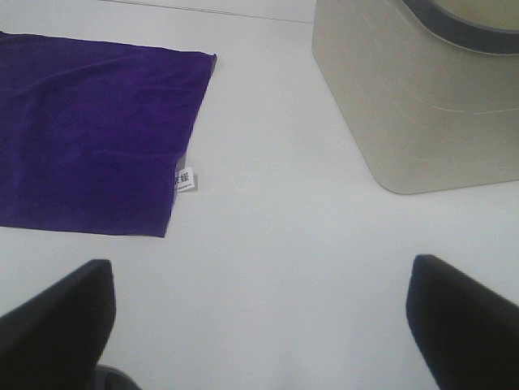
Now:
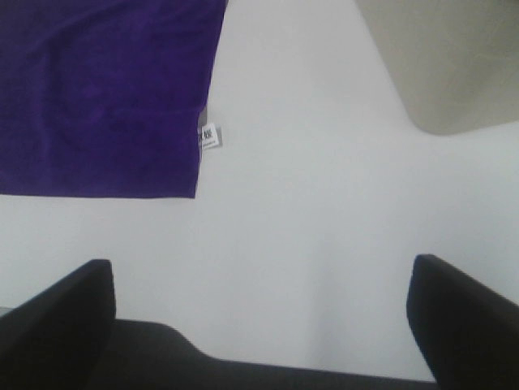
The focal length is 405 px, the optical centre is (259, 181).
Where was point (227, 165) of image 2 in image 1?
[200, 207]
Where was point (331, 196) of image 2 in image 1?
[301, 241]
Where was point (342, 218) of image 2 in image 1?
[312, 263]
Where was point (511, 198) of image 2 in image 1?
[471, 253]
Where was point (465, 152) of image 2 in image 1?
[426, 209]
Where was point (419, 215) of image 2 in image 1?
[386, 264]
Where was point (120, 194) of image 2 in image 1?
[87, 229]
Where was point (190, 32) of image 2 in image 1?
[176, 92]
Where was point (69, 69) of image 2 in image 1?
[54, 113]
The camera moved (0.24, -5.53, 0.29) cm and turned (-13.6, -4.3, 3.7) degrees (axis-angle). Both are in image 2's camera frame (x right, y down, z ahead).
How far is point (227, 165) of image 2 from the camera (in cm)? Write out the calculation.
In image 1: (200, 207)
Lens distortion: small
With the camera's turn undone = (200, 207) rotated by (13.6, 4.3, -3.7) degrees = (229, 113)
Parallax in y = 113 - 165 = -52 px
Pixels from centre = 113 - 181 = -68 px
Depth = (focal length * move down - pixels from centre * move ahead) / parallax = (405 * (-5.53) - (-68) * 0.29) / (-52) = (-2239.65 - (-19.72)) / (-52) = -2219.93 / (-52) = 42.7 cm
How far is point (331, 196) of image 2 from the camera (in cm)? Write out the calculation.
In image 1: (301, 241)
Lens distortion: small
With the camera's turn undone = (301, 241) rotated by (13.6, 4.3, -3.7) degrees = (332, 141)
Parallax in y = 141 - 196 = -55 px
Pixels from centre = 141 - 181 = -40 px
Depth = (focal length * move down - pixels from centre * move ahead) / parallax = (405 * (-5.53) - (-40) * 0.29) / (-55) = (-2239.65 - (-11.6)) / (-55) = -2228.05 / (-55) = 40.5 cm
